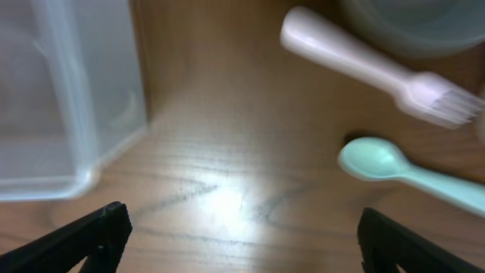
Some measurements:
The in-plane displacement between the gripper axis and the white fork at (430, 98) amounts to 0.15 m to the right and 0.02 m up.
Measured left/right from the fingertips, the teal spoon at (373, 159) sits 0.11 m to the right.
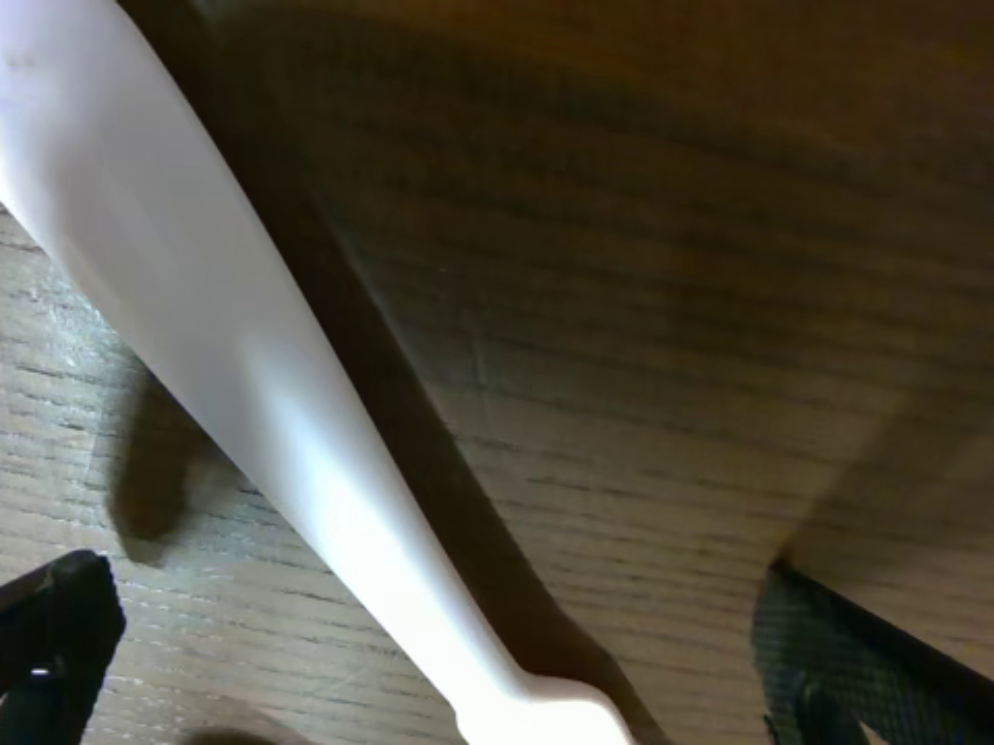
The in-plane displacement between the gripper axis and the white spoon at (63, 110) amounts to 0.03 m to the left and 0.07 m up.
